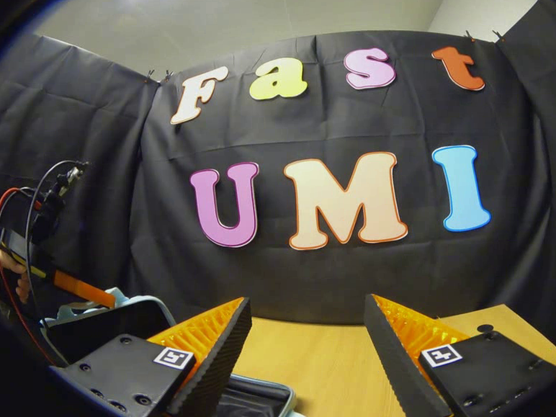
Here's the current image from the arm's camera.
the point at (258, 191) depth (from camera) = 76 centimetres
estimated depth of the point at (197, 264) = 84 centimetres
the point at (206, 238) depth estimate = 82 centimetres
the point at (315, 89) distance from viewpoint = 74 centimetres
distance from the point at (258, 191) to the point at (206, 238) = 28 centimetres
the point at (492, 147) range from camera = 49 centimetres
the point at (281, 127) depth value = 76 centimetres
